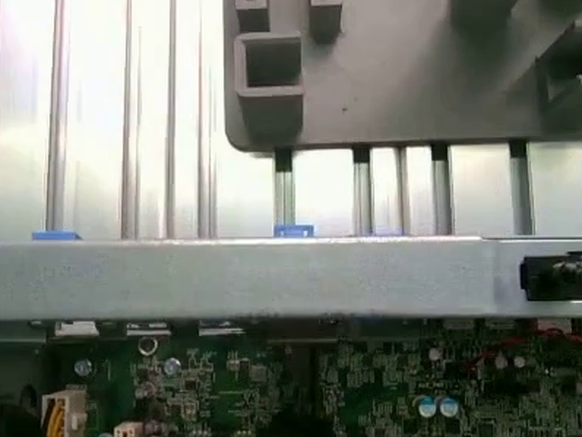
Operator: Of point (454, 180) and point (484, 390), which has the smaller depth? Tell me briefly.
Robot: Point (484, 390) sits closer.
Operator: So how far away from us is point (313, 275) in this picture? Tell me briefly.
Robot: That's 5 inches.
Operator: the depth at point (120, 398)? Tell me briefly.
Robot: Estimated at 10 inches.
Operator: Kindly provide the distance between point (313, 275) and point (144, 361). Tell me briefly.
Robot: It comes to 7 inches.
